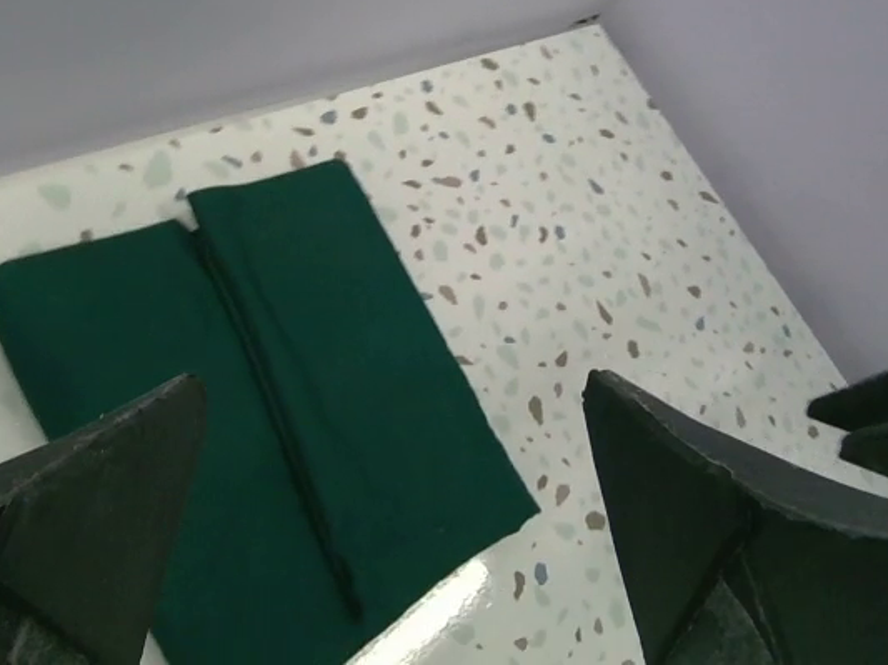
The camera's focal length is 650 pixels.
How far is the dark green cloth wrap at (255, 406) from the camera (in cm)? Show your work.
True size: about 30.1 cm
Opposite edges: (157, 225), (378, 630)
Size in pixels = sqrt((378 - 157)^2 + (630 - 225)^2) = 461 px
Depth = focal length * true size / size in pixels = 650 * 30.1 / 461 = 42.4 cm
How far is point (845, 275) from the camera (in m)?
0.765
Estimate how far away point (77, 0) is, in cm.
34.6
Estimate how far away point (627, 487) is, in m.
0.117
